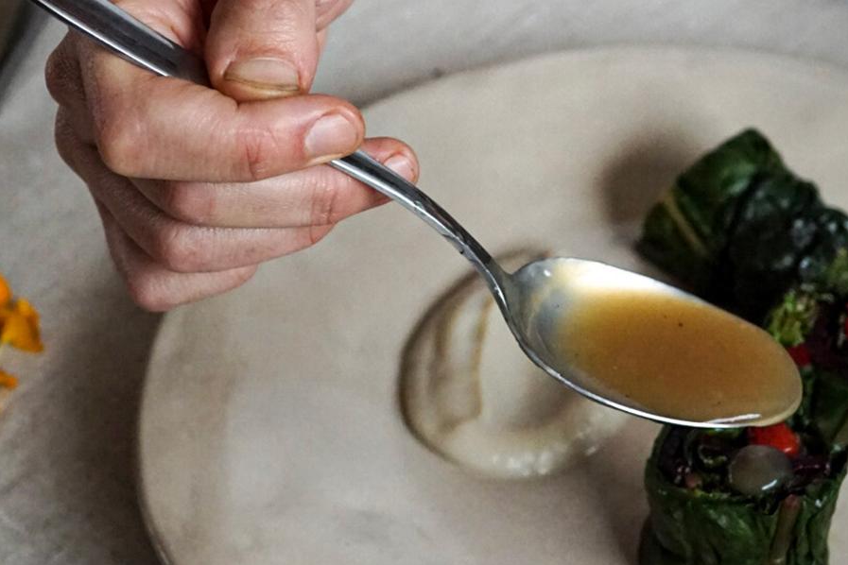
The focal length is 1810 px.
Tell which is farther away: the spoon bowl seen at column 648, row 346 or the stuffed chard roll seen at column 744, row 227.
stuffed chard roll
Say the depth of the spot at pixel column 588, row 68. In cm, please. Leave out the unit.
49
What depth would a depth sensor at the camera report for the spot at pixel column 379, row 27, in cm? Leave out the unit.
54
